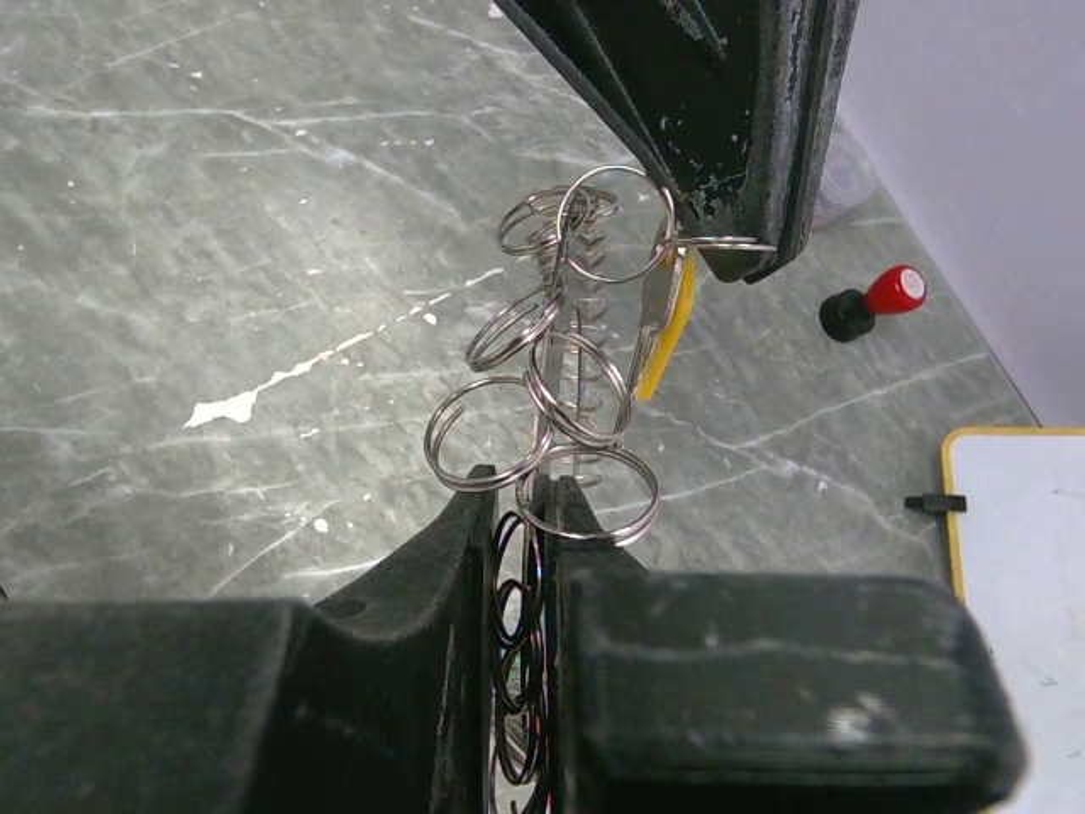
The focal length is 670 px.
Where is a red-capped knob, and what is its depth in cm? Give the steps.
Pixel: (899, 292)
Edges: (888, 270), (902, 312)
Size in the image = √((902 - 888)² + (312 - 270)²) = 44 px
Real size ≈ 3.3 cm
Distance = focal length · real size / size in the image = 670 · 3.3 / 44 = 50.2 cm
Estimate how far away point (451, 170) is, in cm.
45.6
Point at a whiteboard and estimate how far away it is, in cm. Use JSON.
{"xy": [1019, 538], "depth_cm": 49.8}
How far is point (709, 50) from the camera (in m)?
0.106
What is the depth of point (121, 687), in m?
0.031
